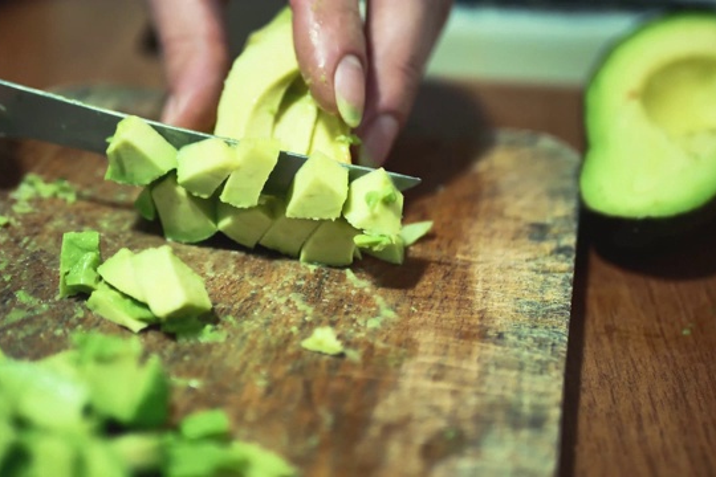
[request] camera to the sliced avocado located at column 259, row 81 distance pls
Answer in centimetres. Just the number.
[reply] 33
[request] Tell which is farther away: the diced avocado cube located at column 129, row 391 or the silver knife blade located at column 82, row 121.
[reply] silver knife blade
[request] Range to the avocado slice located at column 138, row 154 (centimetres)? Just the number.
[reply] 31
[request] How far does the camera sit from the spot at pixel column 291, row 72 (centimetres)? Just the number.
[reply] 33
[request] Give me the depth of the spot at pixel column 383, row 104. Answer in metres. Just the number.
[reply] 0.34
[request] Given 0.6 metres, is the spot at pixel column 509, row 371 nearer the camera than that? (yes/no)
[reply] yes
